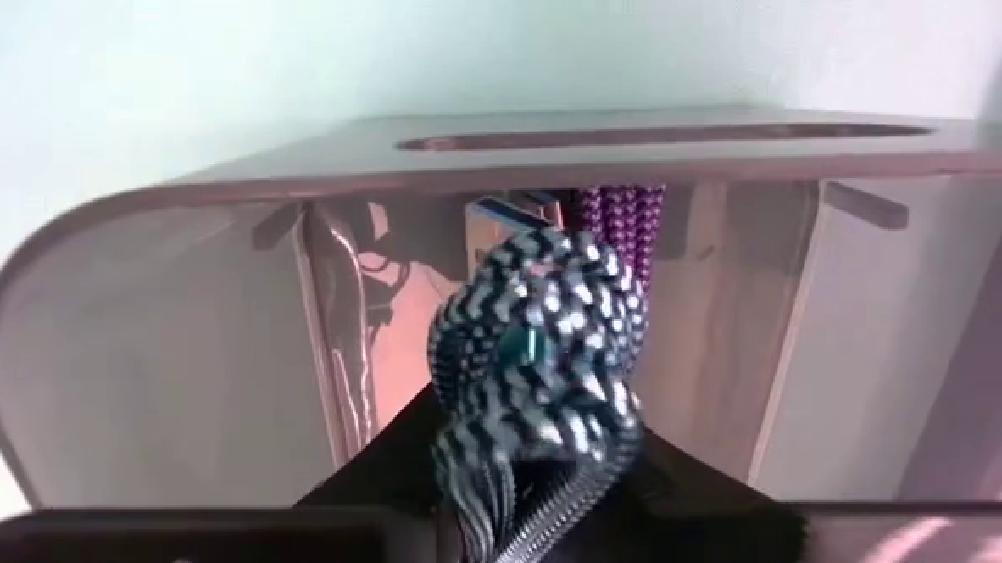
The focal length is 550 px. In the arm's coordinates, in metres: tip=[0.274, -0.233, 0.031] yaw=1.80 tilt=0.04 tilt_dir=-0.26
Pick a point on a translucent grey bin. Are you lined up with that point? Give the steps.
Translucent grey bin: at (209, 312)
Spot straight below the gripper: (510, 396)
Offset right in the picture ~ -0.073 m
Offset up in the picture ~ 0.005 m
Picture right, in the arm's axes = (cos(yaw), sin(yaw)) = (cos(1.80), sin(1.80)) = (-0.227, 0.974)
Picture up, in the arm's axes = (-sin(yaw), cos(yaw)) = (-0.974, -0.227)
Move = offset right * picture right + offset up * picture up = -0.073 * (-0.227, 0.974) + 0.005 * (-0.974, -0.227) = (0.012, -0.072) m
Goal = tip + move = (0.274, -0.233) + (0.012, -0.072) = (0.286, -0.305) m
Distance to move = sqrt(0.012**2 + (-0.072)**2) = 0.073 m
Lined up (within 0.02 m)? 0.073 >= 0.02, so no
